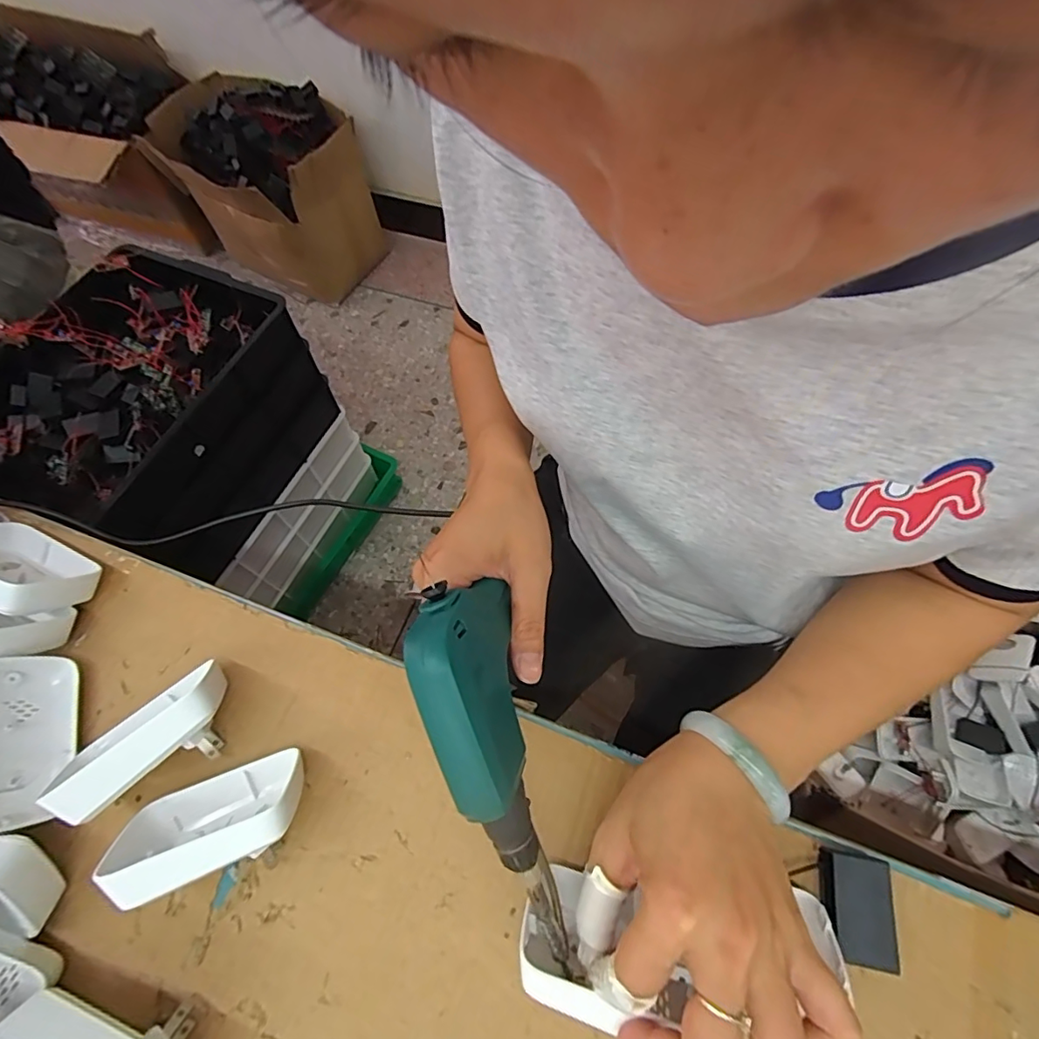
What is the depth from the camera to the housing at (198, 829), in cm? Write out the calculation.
Opposite edges: (91, 879), (303, 784)
Physical size across the line of sight: about 12.8 cm
Size in the image = sqrt((303 - 91)^2 + (879 - 784)^2) = 232 px
Focal length: about 520 px
Distance = focal length * physical size / size in the image = 520 * 12.8 / 232 = 28.7 cm
